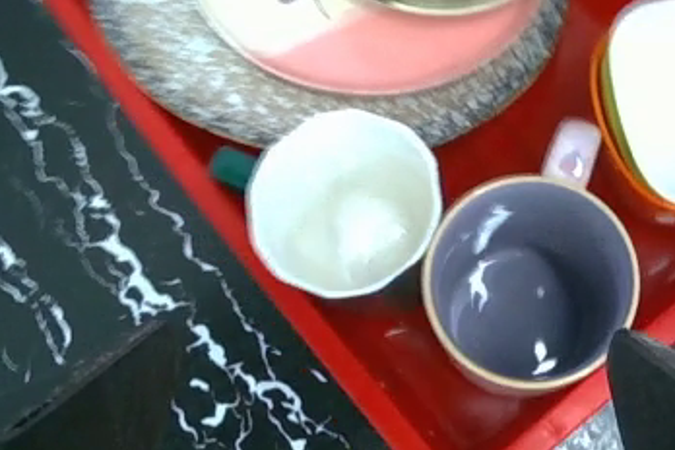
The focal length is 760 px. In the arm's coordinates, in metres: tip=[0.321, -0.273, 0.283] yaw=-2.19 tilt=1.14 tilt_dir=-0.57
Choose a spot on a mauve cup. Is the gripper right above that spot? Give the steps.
Mauve cup: at (530, 278)
Where the gripper would land: (449, 418)
Offset right in the image ≈ 0.045 m
Offset up in the image ≈ 0.074 m
Image right, in the arm's axes = (cos(yaw), sin(yaw)) = (cos(-2.19), sin(-2.19)) = (-0.580, -0.814)
Image up, in the arm's axes = (-sin(yaw), cos(yaw)) = (0.814, -0.580)
Move = offset right × image right + offset up × image up = 0.045 × (-0.580, -0.814) + 0.074 × (0.814, -0.580) = (0.034, -0.080) m
New position = tip + move = (0.321, -0.273) + (0.034, -0.080) = (0.355, -0.353) m
Distance to move = √(0.034² + (-0.080)²) = 0.087 m
Lined up (within 0.02 m)? 0.087 ≥ 0.02, so no
